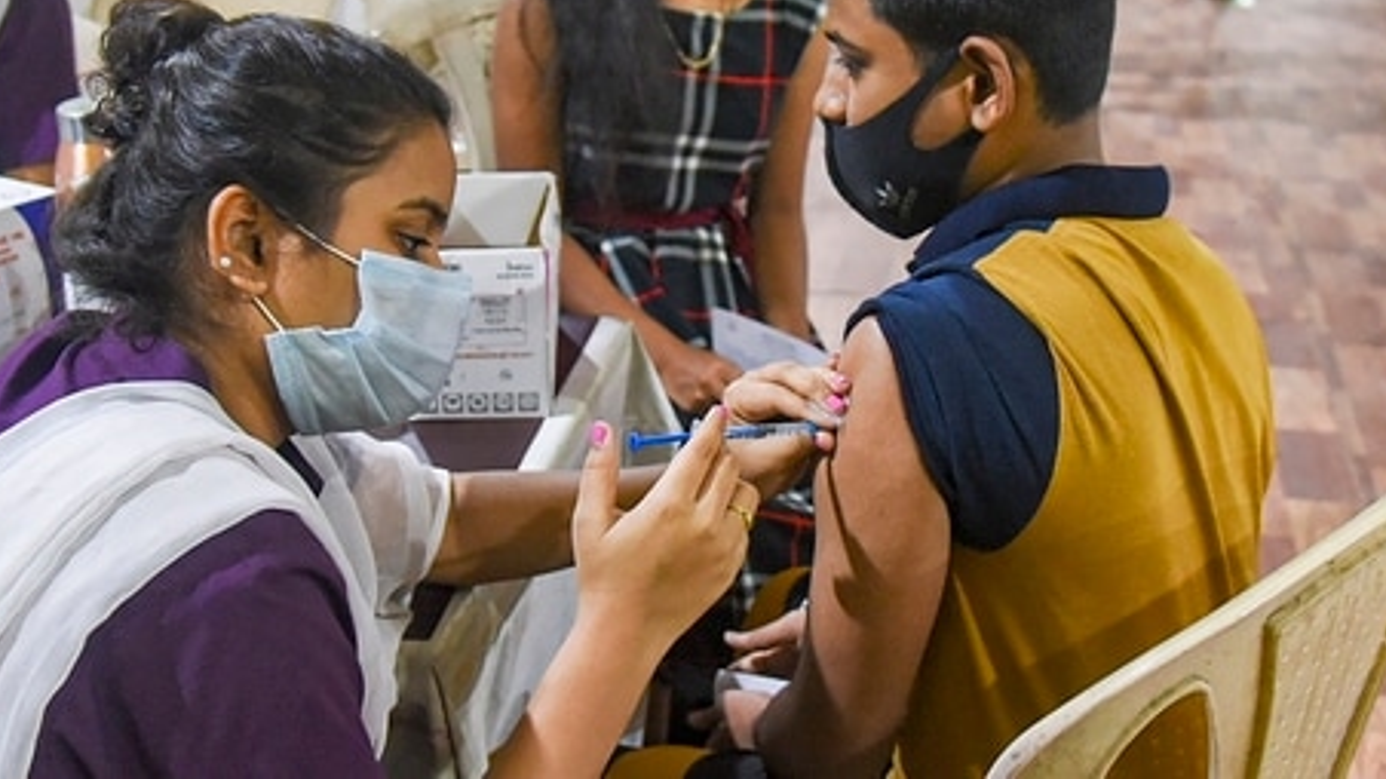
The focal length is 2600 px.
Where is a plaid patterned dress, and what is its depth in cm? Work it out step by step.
Pixel: (700, 197)
Edge pixels: (700, 13), (737, 621)
Size in the image = sqrt((737 - 700)**2 + (621 - 13)**2) = 609 px
Physical size ~ 64.7 cm
Distance = focal length * physical size / size in the image = 2600 * 64.7 / 609 = 276.2 cm
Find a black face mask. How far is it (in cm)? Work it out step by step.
Pixel: (899, 161)
Edge pixels: (869, 219), (955, 53)
Size in the image = sqrt((955 - 869)**2 + (219 - 53)**2) = 187 px
Physical size ~ 13.2 cm
Distance = focal length * physical size / size in the image = 2600 * 13.2 / 187 = 183.5 cm
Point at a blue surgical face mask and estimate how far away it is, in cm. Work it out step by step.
Pixel: (372, 348)
Edge pixels: (286, 412), (470, 277)
Size in the image = sqrt((470 - 286)**2 + (412 - 277)**2) = 228 px
Physical size ~ 14.9 cm
Distance = focal length * physical size / size in the image = 2600 * 14.9 / 228 = 169.9 cm
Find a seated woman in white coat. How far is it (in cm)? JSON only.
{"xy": [231, 467], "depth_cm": 150.8}
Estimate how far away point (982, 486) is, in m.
1.646
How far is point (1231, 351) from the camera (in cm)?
173.4
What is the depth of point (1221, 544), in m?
1.719
